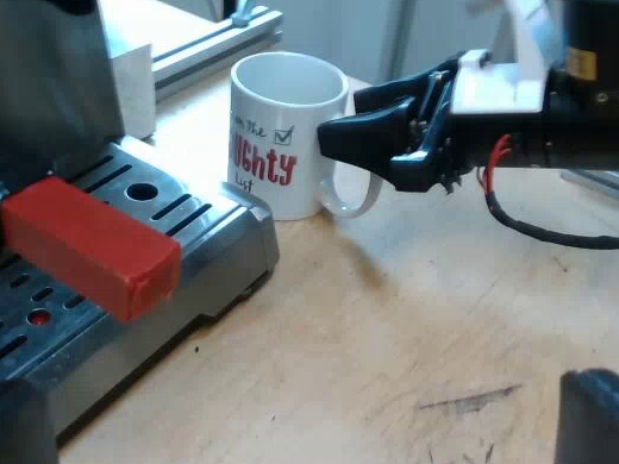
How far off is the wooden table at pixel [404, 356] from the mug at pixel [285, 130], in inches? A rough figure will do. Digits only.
7
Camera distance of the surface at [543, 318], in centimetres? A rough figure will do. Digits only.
48
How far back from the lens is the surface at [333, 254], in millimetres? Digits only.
506
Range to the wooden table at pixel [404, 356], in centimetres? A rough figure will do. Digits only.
43
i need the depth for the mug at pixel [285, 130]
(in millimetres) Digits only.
479
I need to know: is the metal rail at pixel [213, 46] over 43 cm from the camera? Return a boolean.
true
